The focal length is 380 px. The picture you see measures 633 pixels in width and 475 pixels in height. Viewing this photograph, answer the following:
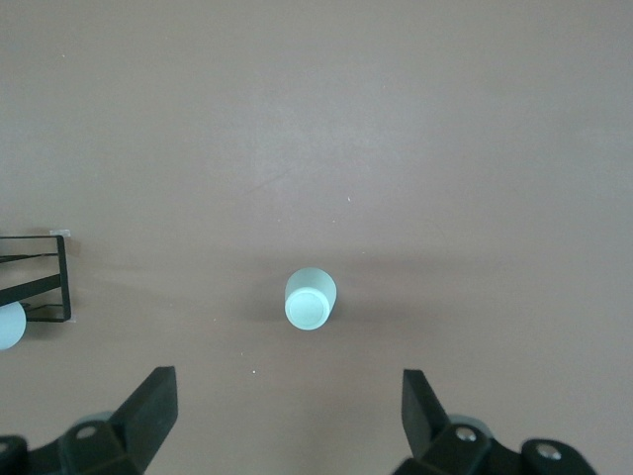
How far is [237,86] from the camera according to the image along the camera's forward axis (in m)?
0.533

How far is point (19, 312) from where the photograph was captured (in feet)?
1.634

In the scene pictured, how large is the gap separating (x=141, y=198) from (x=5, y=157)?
8.27 inches

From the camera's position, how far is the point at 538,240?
0.546 meters

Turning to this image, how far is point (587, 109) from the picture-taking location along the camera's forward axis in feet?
1.710

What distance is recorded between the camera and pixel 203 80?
1.751 ft

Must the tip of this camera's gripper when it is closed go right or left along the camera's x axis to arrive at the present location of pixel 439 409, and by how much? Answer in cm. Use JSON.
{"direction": "right", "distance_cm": 4.8}

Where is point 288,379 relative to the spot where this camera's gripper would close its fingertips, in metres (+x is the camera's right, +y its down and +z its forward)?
(-0.036, 0.156, 0.422)

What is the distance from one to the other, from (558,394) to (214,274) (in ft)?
1.804

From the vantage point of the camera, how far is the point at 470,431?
104 millimetres

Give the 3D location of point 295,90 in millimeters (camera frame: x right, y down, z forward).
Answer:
(-33, -207, 531)

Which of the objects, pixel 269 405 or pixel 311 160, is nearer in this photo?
pixel 311 160

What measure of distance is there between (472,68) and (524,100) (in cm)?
8.5

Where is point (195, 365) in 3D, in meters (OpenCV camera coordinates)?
(-0.191, 0.195, 0.588)

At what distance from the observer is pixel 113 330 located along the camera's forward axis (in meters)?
0.585

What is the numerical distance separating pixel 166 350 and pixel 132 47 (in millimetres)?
445

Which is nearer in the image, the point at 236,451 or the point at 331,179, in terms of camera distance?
the point at 331,179

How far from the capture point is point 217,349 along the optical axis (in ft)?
1.914

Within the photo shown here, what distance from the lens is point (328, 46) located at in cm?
52.2

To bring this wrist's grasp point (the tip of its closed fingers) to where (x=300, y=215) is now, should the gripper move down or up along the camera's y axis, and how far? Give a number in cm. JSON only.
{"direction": "up", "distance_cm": 9.4}

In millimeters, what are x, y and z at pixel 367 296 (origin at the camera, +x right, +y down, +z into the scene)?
(71, 84, 565)

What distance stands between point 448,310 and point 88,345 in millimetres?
553

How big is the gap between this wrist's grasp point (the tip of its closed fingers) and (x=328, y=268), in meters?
0.399

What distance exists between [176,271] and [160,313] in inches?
2.77

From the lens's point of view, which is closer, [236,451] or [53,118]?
[53,118]
